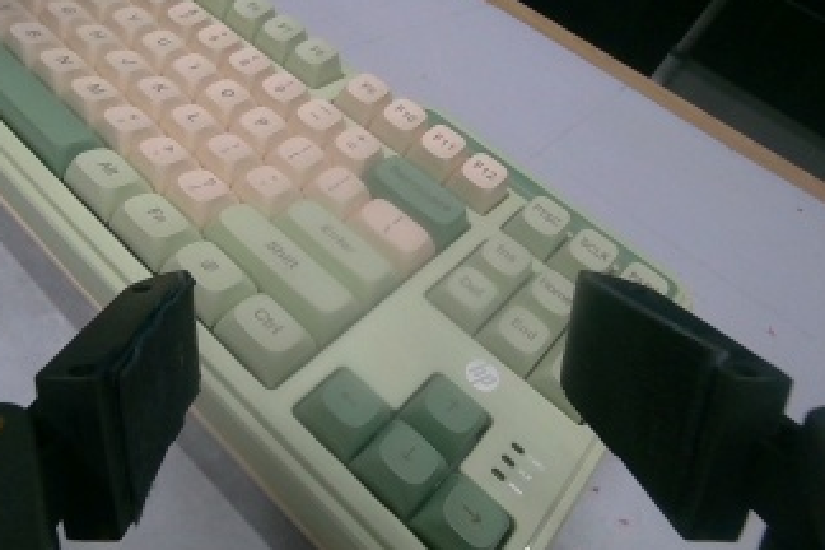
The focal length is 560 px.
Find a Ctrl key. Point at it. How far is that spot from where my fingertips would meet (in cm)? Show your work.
Where the fingertips would meet: pixel (381, 322), depth ~ 11.2 cm
Ctrl key: pixel (260, 334), depth ~ 14.1 cm
Ahead = object depth - fingertip depth = 14.1 - 11.2 = 2.9 cm
Right of the fingertips ~ -2.8 cm
Down from the fingertips ~ 0.5 cm
Total distance = sqrt(ahead**2 + right**2 + down**2) = sqrt(2.9**2 + (-2.8)**2 + 0.5**2) = 4.1 cm
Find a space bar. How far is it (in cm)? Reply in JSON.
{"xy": [44, 123], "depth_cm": 17.1}
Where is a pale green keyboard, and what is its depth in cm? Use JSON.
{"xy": [174, 131], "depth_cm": 18.6}
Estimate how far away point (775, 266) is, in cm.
28.4
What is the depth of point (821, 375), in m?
0.237
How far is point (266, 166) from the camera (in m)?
0.181
